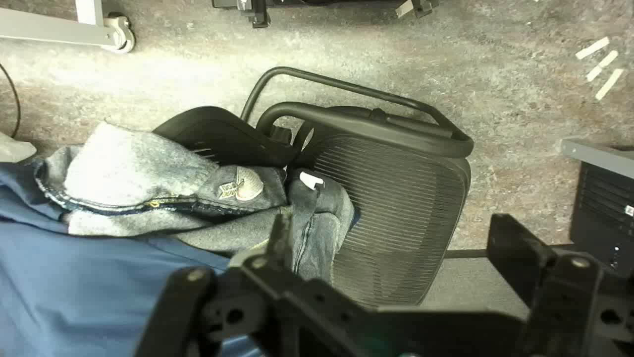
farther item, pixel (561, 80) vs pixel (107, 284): pixel (561, 80)
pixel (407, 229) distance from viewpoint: 0.91 meters
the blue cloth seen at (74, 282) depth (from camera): 0.32 meters
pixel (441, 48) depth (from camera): 1.17 meters
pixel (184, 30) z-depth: 1.13 meters
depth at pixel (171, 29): 1.13 meters
